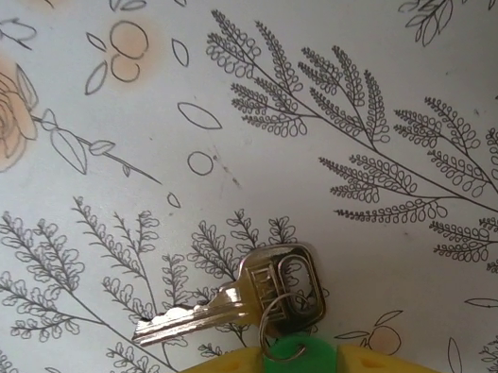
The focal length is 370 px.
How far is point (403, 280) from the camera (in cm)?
10.0
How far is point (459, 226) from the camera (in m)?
0.097
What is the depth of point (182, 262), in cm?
9.7
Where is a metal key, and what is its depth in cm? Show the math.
Location: (241, 300)
Opposite edges: (135, 330), (317, 278)
Span in the image = √((317 - 135)² + (330 - 278)²) = 189 px
Actual span ≈ 5.2 cm
Distance = focal length · actual span / span in the image = 370 · 5.2 / 189 = 10.2 cm
